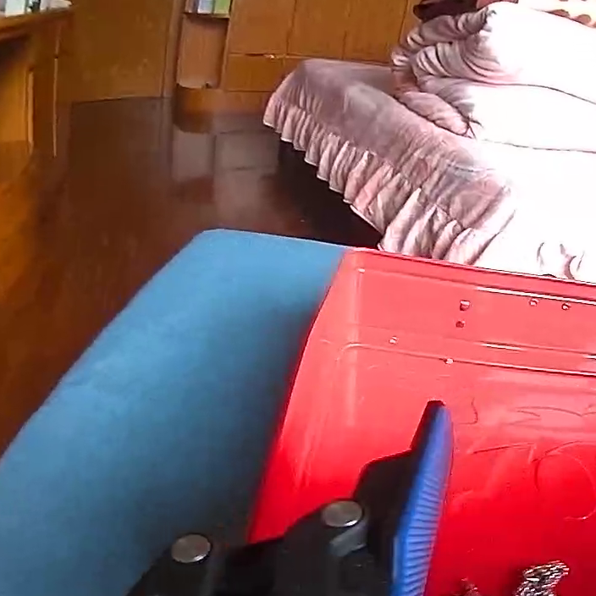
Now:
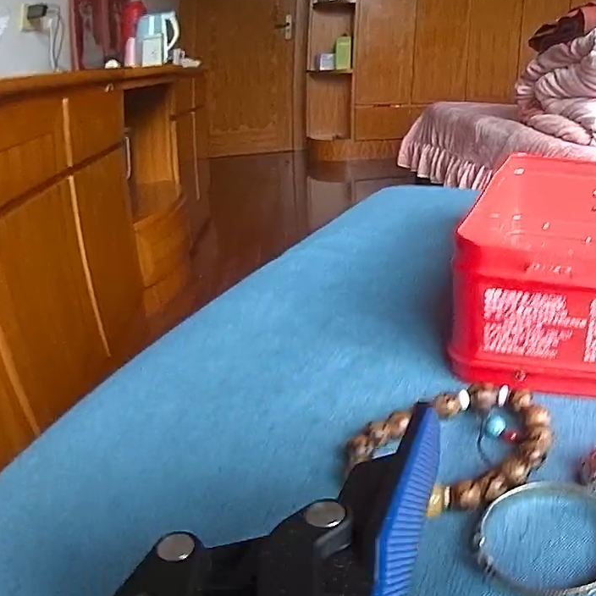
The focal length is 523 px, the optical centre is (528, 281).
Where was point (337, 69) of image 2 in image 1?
[215, 13]
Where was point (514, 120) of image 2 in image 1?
[386, 93]
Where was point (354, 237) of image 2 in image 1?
[142, 354]
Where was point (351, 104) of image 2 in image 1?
[225, 51]
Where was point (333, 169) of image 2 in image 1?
[200, 120]
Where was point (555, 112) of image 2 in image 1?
[432, 91]
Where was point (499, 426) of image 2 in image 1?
out of view
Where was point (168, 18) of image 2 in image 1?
out of view
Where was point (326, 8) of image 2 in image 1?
out of view
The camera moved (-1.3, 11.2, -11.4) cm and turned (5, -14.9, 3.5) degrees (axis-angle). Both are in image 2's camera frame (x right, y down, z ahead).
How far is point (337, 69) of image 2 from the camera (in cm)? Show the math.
In image 1: (215, 13)
Lens distortion: too large to triangulate
Depth ≈ 310.2 cm
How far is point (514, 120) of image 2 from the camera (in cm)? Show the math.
In image 1: (386, 93)
Lens distortion: too large to triangulate
Depth ≈ 161.3 cm
